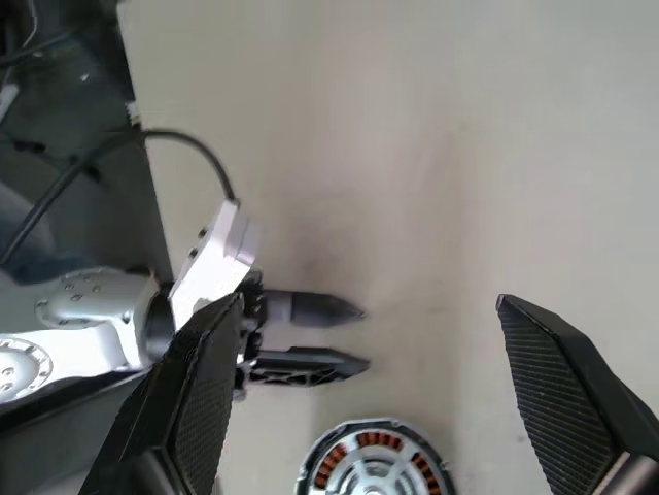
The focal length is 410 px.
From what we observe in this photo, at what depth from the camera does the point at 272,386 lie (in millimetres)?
283

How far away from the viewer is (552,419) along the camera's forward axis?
0.254 ft

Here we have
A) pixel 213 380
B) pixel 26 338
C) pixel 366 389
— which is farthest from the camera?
pixel 366 389

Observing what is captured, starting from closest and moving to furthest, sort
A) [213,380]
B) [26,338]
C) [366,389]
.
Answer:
[213,380] → [26,338] → [366,389]

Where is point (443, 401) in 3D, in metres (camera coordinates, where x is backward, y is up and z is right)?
(-0.262, -0.103, 0.077)

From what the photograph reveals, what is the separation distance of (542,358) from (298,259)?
0.825 ft

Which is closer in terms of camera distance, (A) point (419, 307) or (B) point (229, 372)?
(B) point (229, 372)

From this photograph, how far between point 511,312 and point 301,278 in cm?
23.0

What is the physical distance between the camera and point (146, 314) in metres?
0.23

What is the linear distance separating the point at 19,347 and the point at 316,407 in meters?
0.18

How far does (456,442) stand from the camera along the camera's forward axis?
0.811 feet

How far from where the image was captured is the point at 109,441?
6.0cm

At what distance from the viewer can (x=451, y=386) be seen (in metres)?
0.27

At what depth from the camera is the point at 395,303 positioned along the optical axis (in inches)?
11.66

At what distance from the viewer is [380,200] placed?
33.5 centimetres

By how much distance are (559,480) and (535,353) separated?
23 mm

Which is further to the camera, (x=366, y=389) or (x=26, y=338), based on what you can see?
(x=366, y=389)

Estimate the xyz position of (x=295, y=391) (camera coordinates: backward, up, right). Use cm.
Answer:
(-27.9, -10.2, -2.0)

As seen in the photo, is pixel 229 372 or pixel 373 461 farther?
pixel 373 461

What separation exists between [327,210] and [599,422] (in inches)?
11.21

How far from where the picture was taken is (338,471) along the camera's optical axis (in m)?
0.24

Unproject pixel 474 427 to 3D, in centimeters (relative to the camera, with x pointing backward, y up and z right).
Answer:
(-24.9, -11.4, 9.3)

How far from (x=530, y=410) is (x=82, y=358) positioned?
23.1cm
